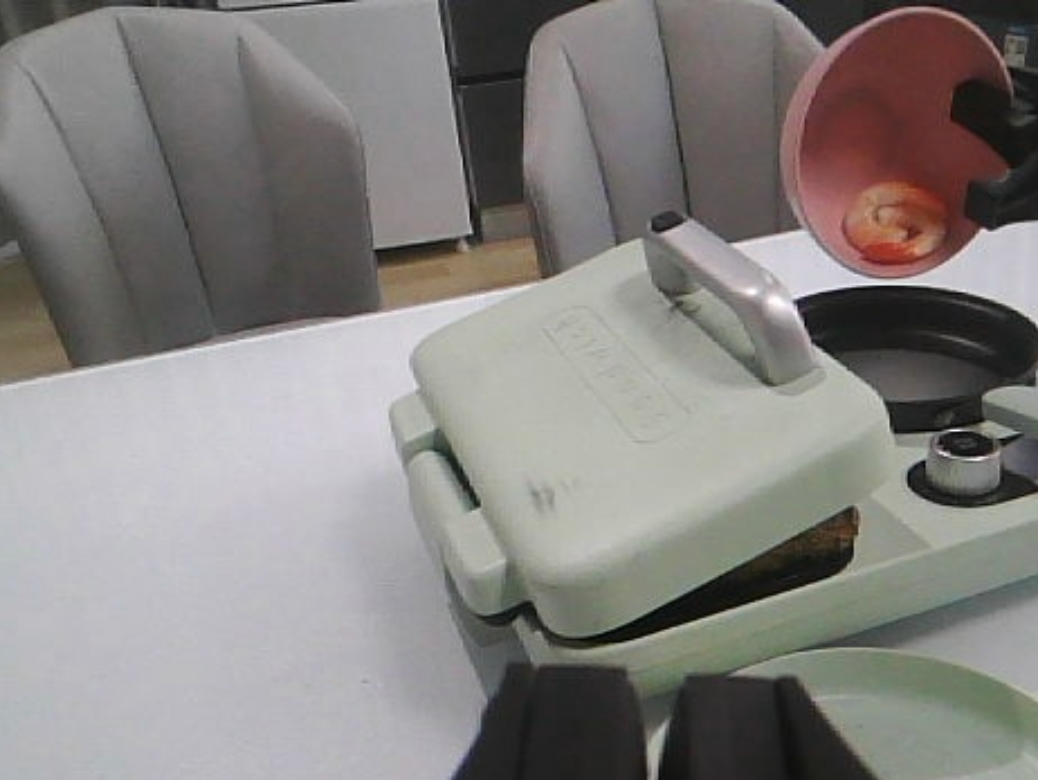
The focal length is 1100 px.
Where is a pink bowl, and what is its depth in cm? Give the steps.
Position in the image: (868, 118)
Edges: (783, 135), (988, 147)
Size in pixels = sqrt((988 - 783)**2 + (147 - 135)**2) = 205 px
Physical size ~ 10.7 cm
Distance from the camera = focal length * physical size / size in pixels = 1100 * 10.7 / 205 = 57.4 cm
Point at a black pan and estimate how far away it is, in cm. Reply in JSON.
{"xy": [931, 347], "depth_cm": 66.7}
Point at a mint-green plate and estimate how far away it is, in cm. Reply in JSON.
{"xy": [976, 758], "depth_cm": 44.4}
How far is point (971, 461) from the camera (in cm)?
50.4
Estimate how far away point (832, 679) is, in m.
0.476
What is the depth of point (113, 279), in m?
1.557
